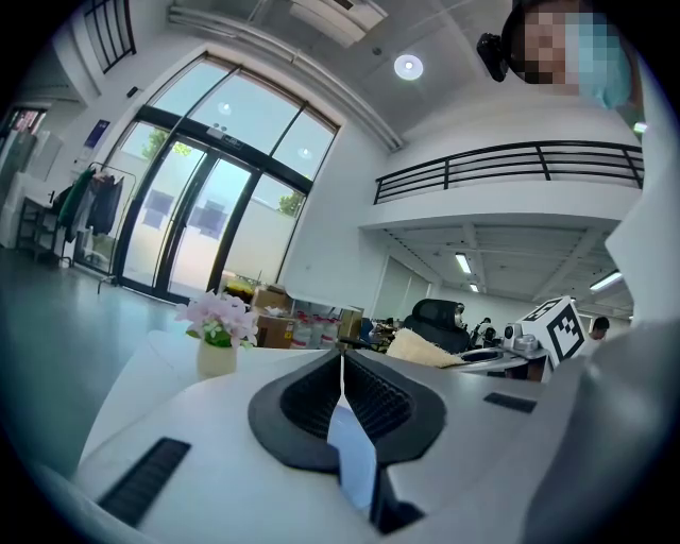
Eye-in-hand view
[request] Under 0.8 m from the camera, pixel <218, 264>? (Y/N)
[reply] N
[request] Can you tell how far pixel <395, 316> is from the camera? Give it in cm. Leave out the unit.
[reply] 449.1
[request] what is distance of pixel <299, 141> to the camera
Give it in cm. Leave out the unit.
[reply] 256.8
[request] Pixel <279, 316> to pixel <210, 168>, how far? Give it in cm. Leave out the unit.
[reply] 243.8
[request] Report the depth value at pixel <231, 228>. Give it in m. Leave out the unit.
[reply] 2.121
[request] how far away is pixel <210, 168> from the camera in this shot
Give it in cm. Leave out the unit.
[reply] 178.7
